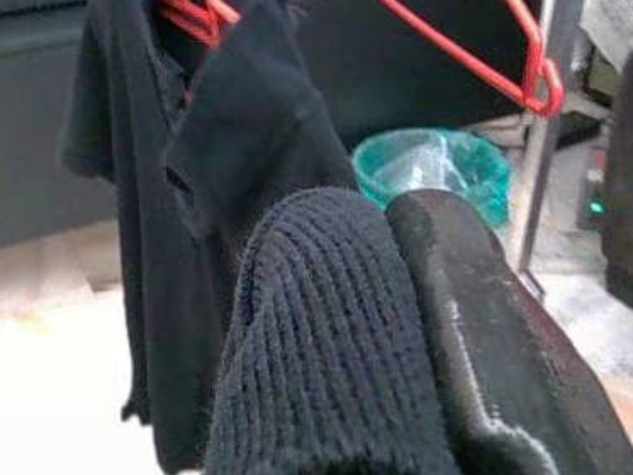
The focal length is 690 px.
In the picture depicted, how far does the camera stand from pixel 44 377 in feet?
3.681

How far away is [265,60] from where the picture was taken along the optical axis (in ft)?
1.176

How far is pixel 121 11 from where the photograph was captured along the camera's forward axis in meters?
0.445

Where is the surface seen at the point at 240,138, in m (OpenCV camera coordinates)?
(-0.041, -0.054, 0.366)

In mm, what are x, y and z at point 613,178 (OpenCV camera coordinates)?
(507, -101, 1195)

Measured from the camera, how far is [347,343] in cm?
6.2

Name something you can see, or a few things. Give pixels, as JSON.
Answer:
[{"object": "black knitted garment", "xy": [326, 389]}]

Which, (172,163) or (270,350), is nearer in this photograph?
(270,350)

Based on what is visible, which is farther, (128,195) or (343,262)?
(128,195)

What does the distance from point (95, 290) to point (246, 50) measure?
1.052 metres

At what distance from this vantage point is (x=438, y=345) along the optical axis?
6.3 centimetres

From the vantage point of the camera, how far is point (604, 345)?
46.37 inches

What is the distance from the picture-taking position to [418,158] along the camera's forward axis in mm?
1232

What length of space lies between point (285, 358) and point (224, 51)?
31.2 cm

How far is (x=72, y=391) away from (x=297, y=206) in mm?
1122

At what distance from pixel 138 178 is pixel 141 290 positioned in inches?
5.07

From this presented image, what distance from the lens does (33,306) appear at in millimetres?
1275

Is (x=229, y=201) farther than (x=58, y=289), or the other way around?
(x=58, y=289)
